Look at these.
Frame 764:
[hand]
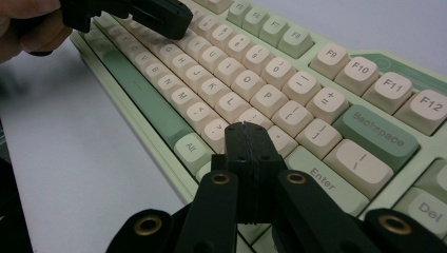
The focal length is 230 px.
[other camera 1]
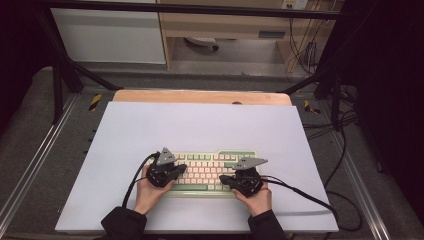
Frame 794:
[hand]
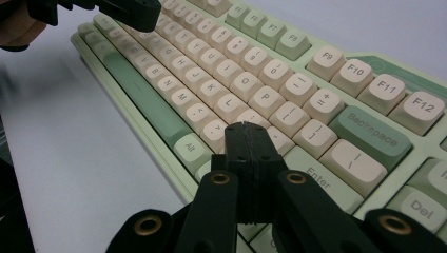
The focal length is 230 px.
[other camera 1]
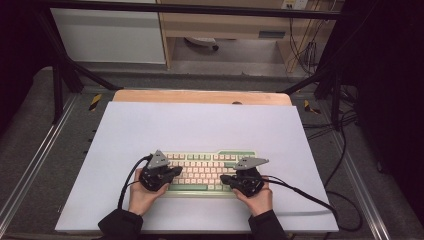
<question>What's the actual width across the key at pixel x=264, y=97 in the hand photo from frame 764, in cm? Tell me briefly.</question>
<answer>Roughly 1.7 cm.</answer>
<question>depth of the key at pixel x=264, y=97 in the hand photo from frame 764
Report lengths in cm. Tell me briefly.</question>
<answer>Looks like 14.1 cm.</answer>
